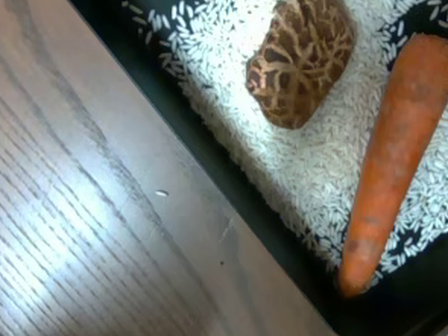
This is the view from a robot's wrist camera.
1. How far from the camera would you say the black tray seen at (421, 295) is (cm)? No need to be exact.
26 centimeters
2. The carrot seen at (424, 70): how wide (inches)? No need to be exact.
1 inch
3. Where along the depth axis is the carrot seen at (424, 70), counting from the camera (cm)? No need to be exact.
22 centimeters
